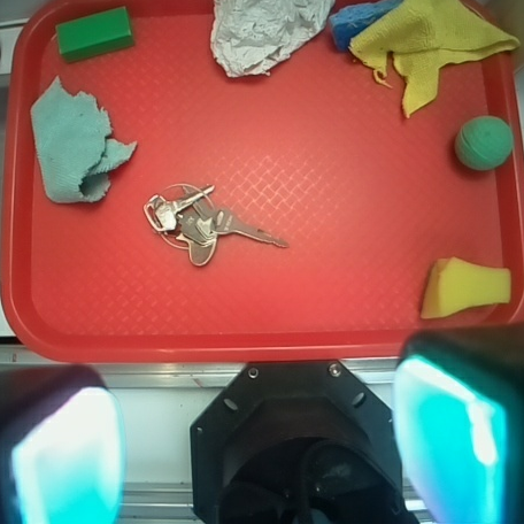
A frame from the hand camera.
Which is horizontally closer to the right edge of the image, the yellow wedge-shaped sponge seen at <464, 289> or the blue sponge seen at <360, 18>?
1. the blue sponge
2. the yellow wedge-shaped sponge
2. the yellow wedge-shaped sponge
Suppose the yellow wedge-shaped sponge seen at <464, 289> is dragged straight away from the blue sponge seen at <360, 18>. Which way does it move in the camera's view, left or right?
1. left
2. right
2. right
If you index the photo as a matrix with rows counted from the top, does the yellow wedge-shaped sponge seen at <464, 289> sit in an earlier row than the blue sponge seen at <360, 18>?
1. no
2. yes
1. no
